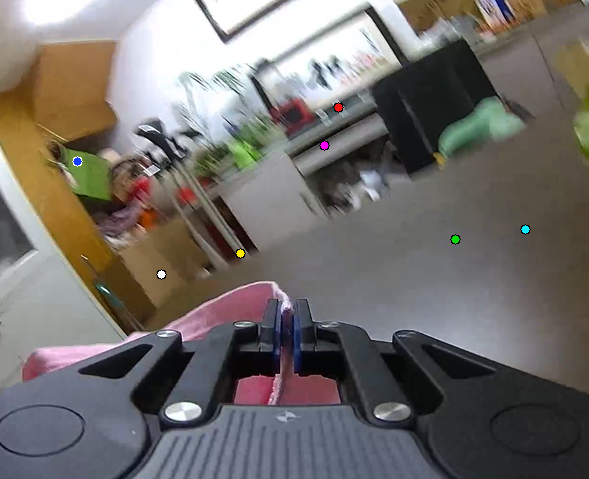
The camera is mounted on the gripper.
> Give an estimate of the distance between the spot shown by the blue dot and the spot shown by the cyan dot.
~2.31 meters
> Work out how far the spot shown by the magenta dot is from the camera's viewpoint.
About 1.55 meters.
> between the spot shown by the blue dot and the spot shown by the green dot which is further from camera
The more distant is the spot shown by the blue dot.
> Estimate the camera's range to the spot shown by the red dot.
It's 1.70 meters away.
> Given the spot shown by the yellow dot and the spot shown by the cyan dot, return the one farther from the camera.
It would be the spot shown by the yellow dot.
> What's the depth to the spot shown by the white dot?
It's roughly 1.69 meters from the lens.
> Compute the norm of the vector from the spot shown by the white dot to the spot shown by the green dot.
About 1.60 meters.
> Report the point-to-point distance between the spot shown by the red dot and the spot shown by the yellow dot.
Close to 0.88 meters.
